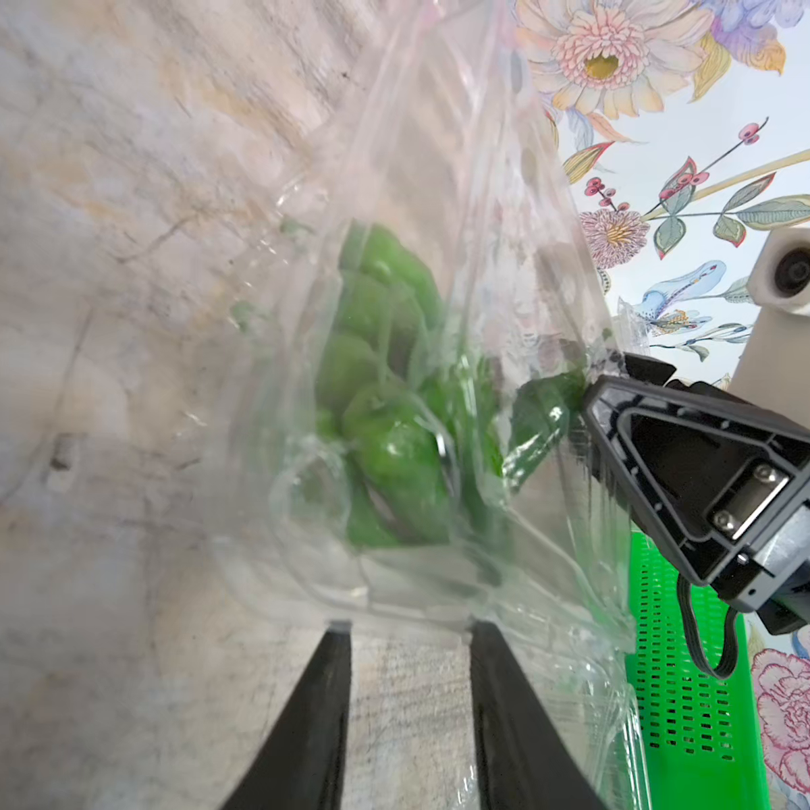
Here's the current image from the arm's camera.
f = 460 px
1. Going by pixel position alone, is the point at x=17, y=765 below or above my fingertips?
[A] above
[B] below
B
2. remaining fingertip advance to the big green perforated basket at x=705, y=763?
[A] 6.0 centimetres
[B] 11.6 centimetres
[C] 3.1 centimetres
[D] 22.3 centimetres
B
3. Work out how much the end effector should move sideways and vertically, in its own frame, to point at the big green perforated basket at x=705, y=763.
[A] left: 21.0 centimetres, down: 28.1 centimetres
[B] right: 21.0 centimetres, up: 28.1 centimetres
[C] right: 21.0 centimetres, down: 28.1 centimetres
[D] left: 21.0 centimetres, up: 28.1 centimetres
C
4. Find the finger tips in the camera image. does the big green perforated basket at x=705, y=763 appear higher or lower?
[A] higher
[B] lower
B
